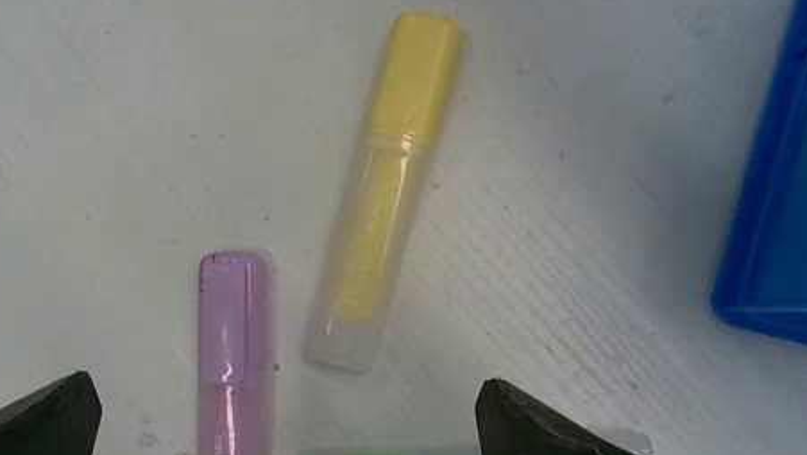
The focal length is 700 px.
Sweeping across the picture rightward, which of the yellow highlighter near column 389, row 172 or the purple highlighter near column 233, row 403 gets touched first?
the purple highlighter
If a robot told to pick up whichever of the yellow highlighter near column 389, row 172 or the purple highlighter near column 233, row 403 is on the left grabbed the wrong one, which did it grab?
the yellow highlighter
